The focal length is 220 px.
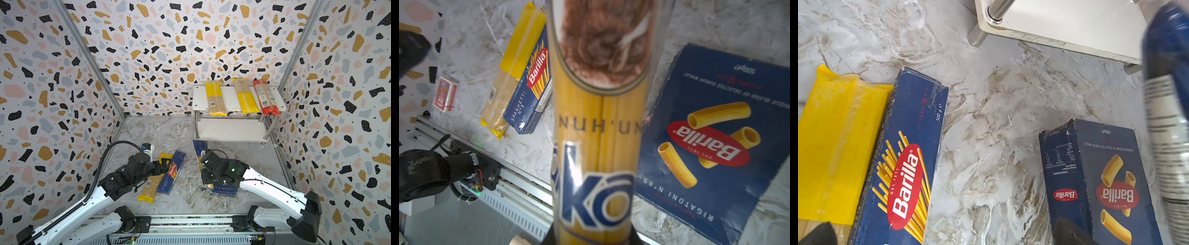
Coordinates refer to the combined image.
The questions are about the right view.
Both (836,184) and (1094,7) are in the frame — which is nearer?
(836,184)

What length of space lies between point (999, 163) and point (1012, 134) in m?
0.054

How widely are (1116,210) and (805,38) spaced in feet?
1.530

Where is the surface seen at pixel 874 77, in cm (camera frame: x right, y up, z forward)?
(-16.1, 5.7, 27.1)

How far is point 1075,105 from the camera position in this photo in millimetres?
488

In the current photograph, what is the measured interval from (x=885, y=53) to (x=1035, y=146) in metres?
0.278

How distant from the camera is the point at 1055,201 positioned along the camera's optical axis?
0.364 m

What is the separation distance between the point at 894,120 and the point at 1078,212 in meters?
0.268

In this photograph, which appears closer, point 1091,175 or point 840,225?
point 840,225

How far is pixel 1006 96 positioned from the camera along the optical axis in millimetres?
393

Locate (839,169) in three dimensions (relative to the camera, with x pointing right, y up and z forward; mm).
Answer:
(-158, -46, 202)

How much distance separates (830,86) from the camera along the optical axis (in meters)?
0.217

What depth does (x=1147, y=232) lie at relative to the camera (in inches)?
14.78

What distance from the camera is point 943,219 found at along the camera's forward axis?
0.275 meters

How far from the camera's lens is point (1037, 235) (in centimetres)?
35.0

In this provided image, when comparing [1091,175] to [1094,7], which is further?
[1094,7]

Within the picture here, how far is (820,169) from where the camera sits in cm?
19.3

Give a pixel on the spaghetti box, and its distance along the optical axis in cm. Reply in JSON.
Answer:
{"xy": [904, 185], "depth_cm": 22.5}
